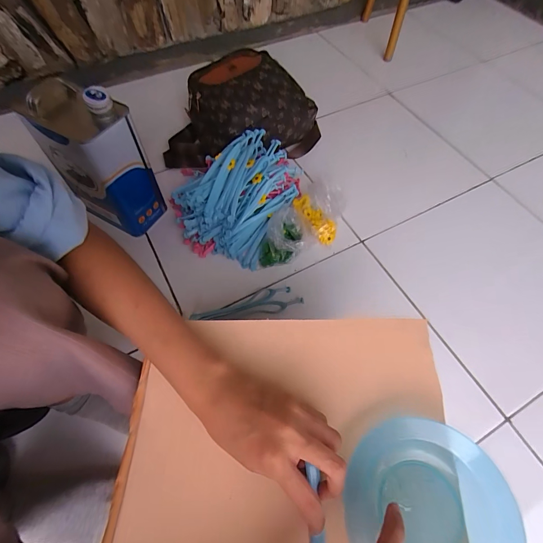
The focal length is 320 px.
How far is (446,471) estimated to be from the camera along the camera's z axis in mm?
264

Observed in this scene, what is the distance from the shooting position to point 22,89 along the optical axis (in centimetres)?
80.0

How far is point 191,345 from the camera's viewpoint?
11.18 inches

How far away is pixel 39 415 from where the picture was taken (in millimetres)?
494

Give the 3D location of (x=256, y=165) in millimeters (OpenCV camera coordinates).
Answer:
(-28, -200, 609)

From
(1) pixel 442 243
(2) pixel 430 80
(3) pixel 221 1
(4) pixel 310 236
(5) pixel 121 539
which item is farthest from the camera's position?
(2) pixel 430 80

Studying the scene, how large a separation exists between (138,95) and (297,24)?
54.9 centimetres

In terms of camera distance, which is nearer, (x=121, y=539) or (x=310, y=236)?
(x=121, y=539)

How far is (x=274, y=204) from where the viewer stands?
664 mm

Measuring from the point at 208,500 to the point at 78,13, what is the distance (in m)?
1.019

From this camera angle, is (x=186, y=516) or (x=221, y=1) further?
(x=221, y=1)

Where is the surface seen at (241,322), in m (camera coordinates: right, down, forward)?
(-0.031, 0.054, 0.339)

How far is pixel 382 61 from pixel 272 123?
551 mm

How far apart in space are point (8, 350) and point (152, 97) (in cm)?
94.9

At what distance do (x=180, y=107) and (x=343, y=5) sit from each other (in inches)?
24.73

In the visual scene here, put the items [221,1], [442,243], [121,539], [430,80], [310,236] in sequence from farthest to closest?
[430,80] → [221,1] → [442,243] → [310,236] → [121,539]

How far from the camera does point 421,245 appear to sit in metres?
0.823

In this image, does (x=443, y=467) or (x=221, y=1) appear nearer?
(x=443, y=467)

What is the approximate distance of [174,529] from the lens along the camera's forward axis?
0.836 ft

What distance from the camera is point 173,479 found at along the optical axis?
27.1 cm

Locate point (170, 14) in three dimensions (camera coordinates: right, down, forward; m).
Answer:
(-0.271, -0.692, 0.869)

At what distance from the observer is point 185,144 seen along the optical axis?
0.763 metres
